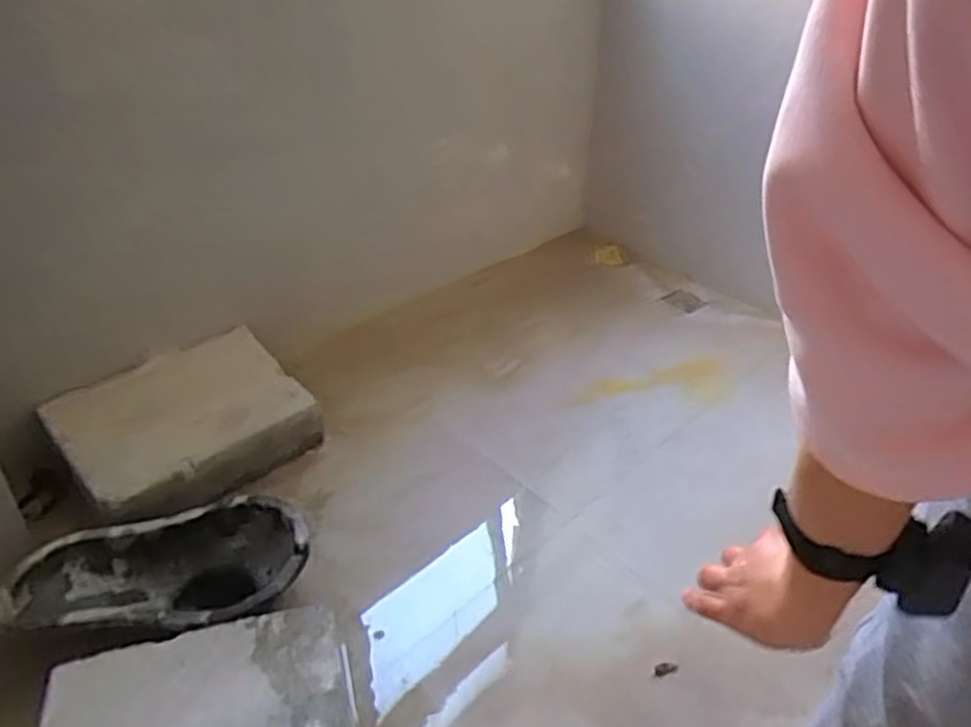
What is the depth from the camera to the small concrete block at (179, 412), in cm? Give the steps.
Edges: (71, 475), (301, 383)
True size across the view ~ 42.3 cm
Size in pixels = sqrt((301 - 71)**2 + (475 - 383)**2) = 248 px
Focal length ~ 700 px
Distance = focal length * true size / size in pixels = 700 * 42.3 / 248 = 119.4 cm
